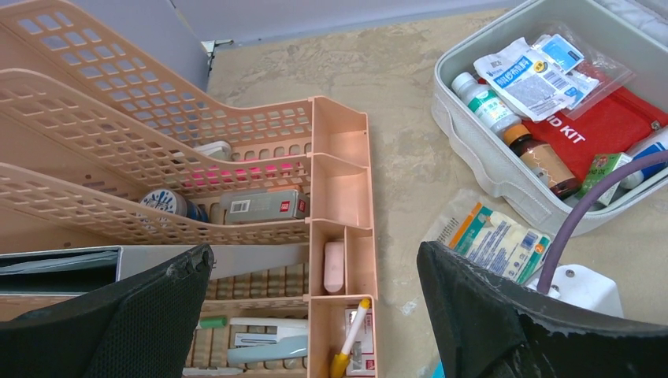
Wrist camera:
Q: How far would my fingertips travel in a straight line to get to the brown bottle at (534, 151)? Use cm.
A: 33.4 centimeters
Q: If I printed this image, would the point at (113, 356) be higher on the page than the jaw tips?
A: No
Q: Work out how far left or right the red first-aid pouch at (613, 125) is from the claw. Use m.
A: Right by 0.335 meters
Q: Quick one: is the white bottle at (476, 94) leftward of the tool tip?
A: No
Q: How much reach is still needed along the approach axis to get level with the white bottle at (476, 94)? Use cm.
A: 29.5 centimeters
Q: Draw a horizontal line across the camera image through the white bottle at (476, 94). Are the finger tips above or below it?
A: Below
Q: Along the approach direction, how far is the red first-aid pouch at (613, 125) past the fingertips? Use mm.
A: 246 millimeters
